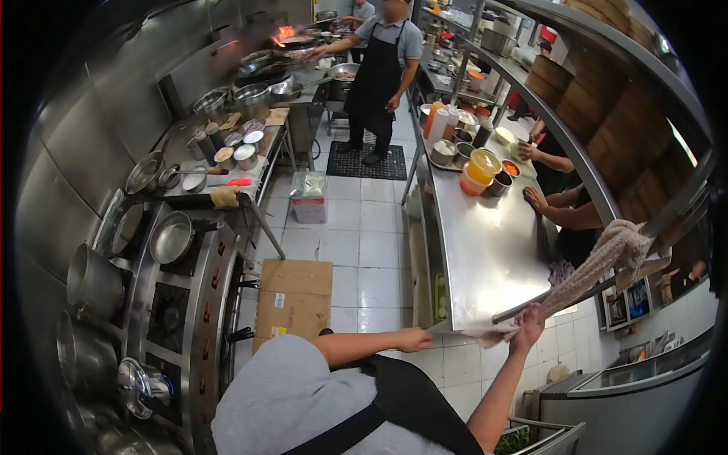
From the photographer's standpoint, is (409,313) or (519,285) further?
(409,313)

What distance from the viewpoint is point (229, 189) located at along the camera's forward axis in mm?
859

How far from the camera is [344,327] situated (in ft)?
4.536

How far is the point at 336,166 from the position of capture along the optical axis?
196.0cm

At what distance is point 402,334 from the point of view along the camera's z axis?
24.20 inches

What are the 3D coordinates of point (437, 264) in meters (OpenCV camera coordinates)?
(0.328, 0.117, 1.069)

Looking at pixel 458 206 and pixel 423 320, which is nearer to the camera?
pixel 458 206

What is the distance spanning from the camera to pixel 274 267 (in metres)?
1.530

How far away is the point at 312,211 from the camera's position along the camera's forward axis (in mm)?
1509

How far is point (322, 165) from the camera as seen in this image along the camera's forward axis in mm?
1939

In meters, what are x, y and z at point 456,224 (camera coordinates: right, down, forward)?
(0.337, -0.059, 0.847)

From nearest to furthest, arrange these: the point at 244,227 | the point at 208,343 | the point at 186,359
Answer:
1. the point at 186,359
2. the point at 208,343
3. the point at 244,227

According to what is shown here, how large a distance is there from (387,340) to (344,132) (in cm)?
204.5

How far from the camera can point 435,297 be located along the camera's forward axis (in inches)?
40.48

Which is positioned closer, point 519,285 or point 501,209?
point 519,285

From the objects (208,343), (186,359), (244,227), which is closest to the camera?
(186,359)

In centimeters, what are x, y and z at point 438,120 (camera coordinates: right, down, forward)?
(32.2, -55.1, 93.6)

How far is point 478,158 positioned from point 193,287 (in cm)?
128.2

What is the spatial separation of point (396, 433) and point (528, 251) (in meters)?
0.886

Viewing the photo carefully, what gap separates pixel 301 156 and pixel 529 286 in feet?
5.762

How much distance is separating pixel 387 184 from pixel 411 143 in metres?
0.635

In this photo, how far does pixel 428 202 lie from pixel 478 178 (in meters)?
0.395

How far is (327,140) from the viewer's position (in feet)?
6.636
